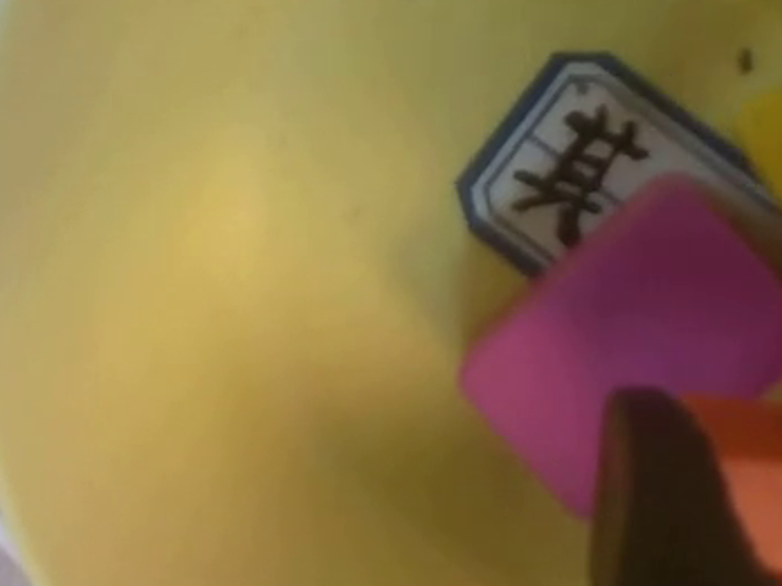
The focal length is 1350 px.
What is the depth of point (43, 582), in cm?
12.7
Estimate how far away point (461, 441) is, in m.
0.17
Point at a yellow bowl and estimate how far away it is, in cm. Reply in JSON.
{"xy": [225, 281], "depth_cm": 16.4}
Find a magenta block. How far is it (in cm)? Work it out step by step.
Position in the image: (664, 304)
Opposite edges: (519, 452), (751, 250)
Apparent size = √((751 − 519)² + (452 − 250)²) = 308 px
Actual size ≈ 3.4 cm
Depth = focal length × actual size ÷ apparent size = 1350 × 3.4 ÷ 308 = 14.9 cm
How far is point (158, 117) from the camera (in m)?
0.15
